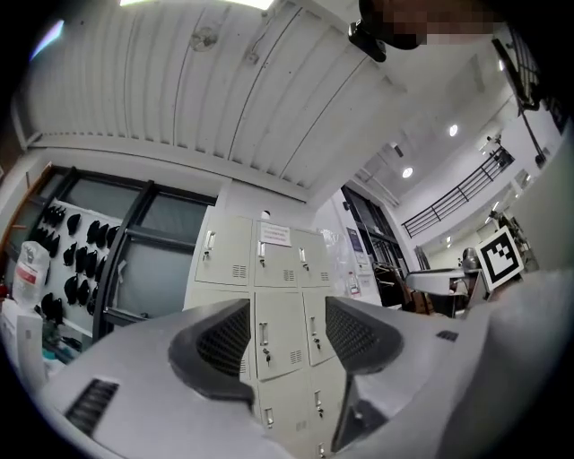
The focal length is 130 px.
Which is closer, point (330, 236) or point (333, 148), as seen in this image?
point (330, 236)

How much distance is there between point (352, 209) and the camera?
3656mm

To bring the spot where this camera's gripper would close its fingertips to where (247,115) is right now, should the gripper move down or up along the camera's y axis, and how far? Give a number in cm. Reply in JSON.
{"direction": "up", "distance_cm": 124.1}

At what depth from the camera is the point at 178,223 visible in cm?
136.8

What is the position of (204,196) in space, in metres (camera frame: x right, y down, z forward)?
(-1.095, -0.433, 1.593)

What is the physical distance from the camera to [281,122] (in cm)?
122.9

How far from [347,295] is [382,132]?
1680 mm

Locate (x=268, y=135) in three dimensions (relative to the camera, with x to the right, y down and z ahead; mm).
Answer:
(-213, -1067, 1349)

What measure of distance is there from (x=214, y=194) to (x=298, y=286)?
1519 millimetres

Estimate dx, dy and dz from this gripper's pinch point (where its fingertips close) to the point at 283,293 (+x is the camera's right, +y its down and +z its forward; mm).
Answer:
(-28, 302, 599)

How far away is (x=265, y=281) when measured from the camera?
2.297ft

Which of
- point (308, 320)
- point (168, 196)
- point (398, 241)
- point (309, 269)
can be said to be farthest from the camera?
point (398, 241)

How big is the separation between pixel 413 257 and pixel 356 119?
5.37m

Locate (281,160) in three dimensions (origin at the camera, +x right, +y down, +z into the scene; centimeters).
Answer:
(-8.1, -89.3, 164.2)

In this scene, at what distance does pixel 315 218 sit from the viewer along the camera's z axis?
200.9 cm

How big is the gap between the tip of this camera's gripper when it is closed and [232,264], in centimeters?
63.4

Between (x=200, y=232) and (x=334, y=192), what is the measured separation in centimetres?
169.7

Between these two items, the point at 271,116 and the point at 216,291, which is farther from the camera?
the point at 271,116

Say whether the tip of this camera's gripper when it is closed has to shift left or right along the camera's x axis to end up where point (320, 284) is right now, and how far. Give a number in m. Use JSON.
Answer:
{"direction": "right", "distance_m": 0.215}

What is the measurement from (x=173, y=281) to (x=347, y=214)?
2.89 metres

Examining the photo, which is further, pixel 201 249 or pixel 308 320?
pixel 308 320

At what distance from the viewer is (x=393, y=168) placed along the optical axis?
4291 millimetres

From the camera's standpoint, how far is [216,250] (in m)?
0.65

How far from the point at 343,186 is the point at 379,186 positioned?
211.9cm

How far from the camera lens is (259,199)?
1645 mm

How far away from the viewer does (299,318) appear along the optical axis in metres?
0.67

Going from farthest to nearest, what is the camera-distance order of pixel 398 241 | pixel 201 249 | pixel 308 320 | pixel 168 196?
pixel 398 241 → pixel 168 196 → pixel 308 320 → pixel 201 249
